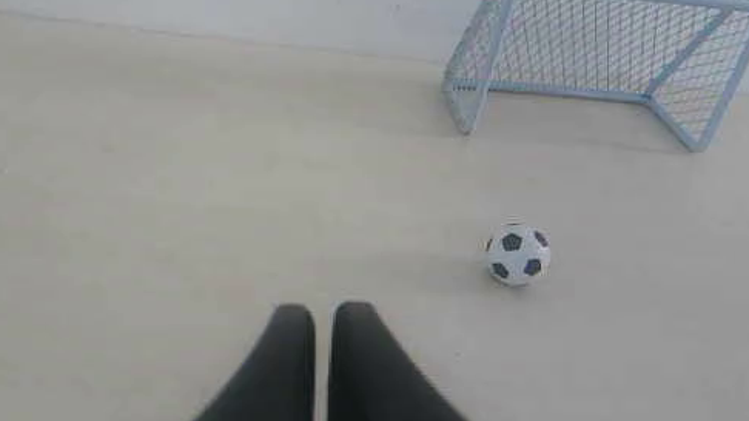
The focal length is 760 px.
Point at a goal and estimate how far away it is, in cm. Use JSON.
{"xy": [607, 51], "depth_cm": 66.0}
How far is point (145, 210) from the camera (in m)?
0.449
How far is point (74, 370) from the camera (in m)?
0.342
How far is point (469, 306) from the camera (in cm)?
41.5
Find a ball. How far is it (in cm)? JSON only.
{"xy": [517, 253], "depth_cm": 41.7}
